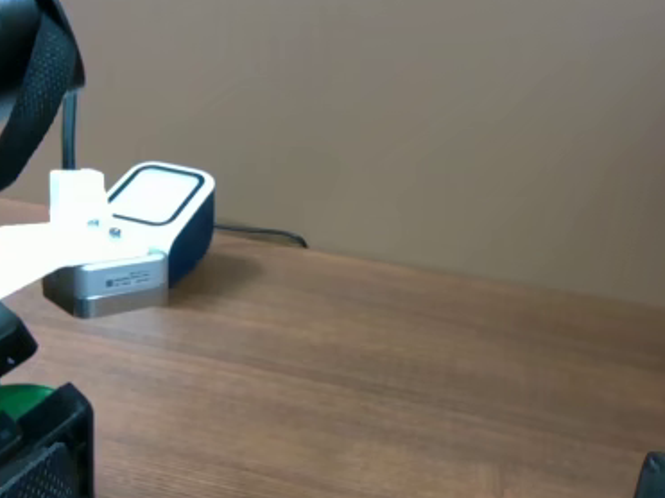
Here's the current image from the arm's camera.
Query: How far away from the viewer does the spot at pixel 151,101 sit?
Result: The camera is separated from the spot at pixel 151,101 by 61.6 centimetres.
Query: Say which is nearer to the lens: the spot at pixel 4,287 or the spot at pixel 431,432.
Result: Comparing how far the spot at pixel 4,287 and the spot at pixel 431,432 are from the camera, the nearer is the spot at pixel 4,287.
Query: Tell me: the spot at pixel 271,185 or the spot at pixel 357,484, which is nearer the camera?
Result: For the spot at pixel 271,185 versus the spot at pixel 357,484, closer to the camera is the spot at pixel 357,484.
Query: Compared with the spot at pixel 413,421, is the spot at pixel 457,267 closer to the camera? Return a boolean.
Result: false
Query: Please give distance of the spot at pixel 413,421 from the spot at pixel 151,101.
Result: Going straight from the spot at pixel 413,421 to the spot at pixel 151,101 covers 42.8 centimetres.
